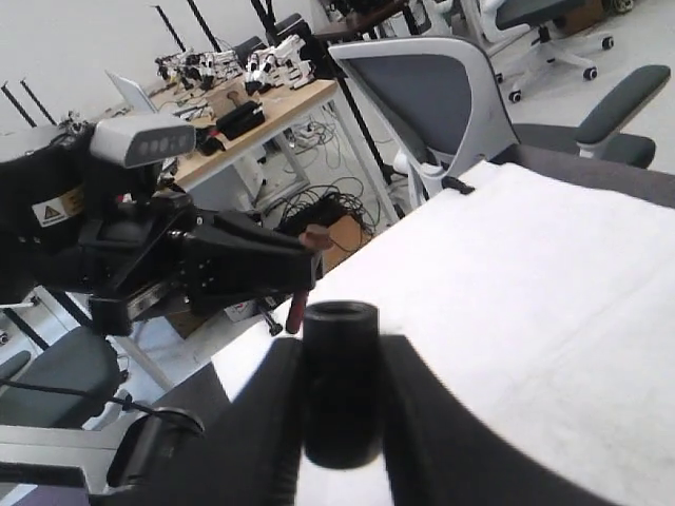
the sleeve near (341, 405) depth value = 0.11 m.
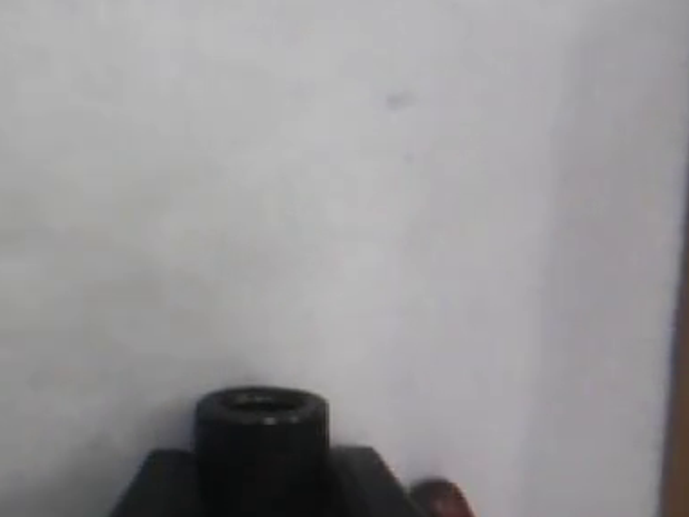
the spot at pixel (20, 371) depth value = 0.11 m.
